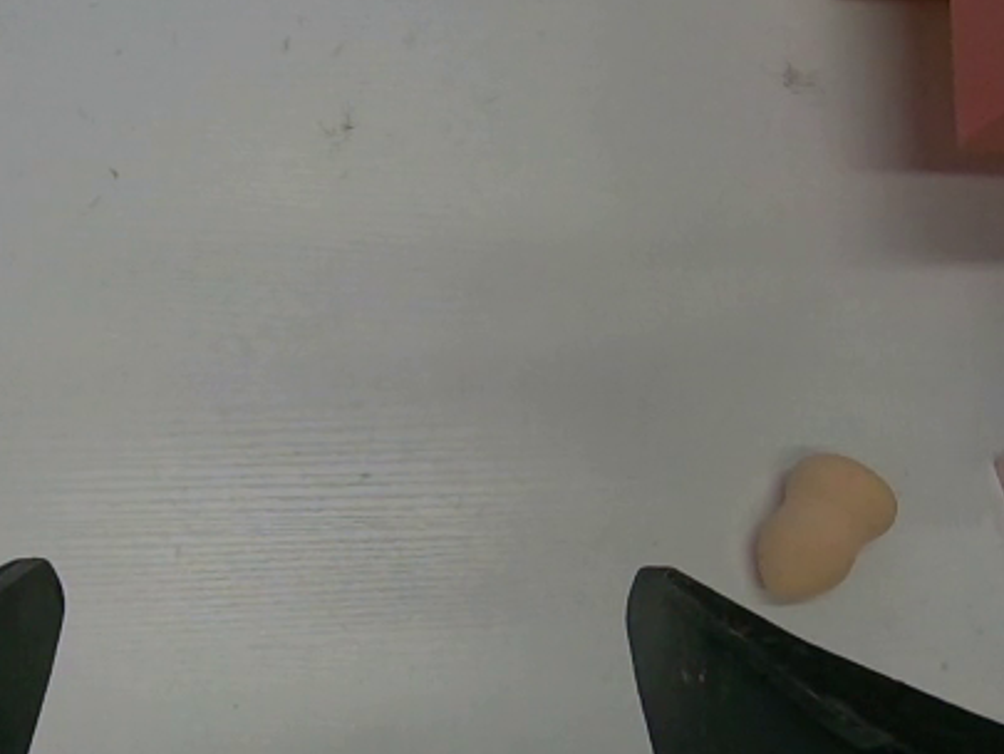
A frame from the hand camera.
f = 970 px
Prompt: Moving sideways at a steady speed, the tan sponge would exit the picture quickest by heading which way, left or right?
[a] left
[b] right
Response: b

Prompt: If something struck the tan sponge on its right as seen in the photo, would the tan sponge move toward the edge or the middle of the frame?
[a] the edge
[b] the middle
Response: b

